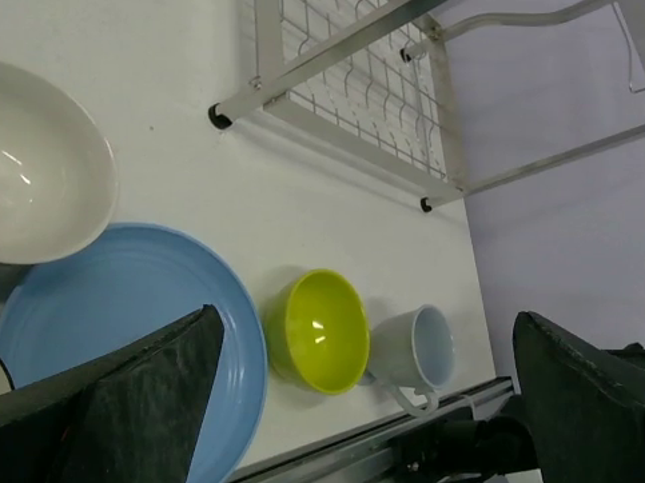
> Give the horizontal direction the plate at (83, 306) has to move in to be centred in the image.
right
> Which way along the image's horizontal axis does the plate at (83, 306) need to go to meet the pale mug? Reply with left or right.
right
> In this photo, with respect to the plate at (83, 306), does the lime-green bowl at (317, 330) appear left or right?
right
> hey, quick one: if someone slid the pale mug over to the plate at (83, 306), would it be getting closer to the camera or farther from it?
closer
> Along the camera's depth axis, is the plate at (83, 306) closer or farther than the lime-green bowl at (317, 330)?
closer
